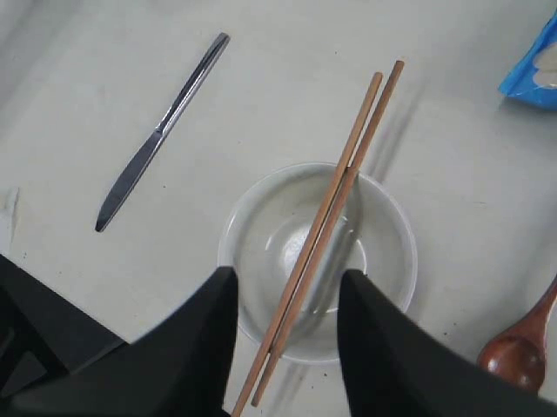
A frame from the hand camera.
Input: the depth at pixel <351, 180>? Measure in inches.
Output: 11.1
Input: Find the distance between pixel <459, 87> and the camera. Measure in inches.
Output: 13.6
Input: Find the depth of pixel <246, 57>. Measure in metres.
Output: 0.394
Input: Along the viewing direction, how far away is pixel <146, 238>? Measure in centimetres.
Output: 36.1
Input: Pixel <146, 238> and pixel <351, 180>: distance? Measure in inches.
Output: 7.2
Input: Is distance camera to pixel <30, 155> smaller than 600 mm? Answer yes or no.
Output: Yes
